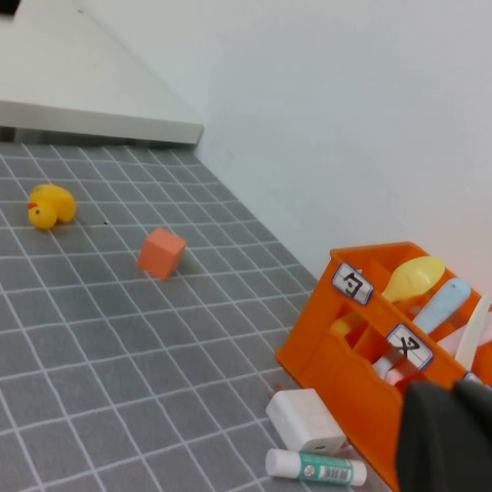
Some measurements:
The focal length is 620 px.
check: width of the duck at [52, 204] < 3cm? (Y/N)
N

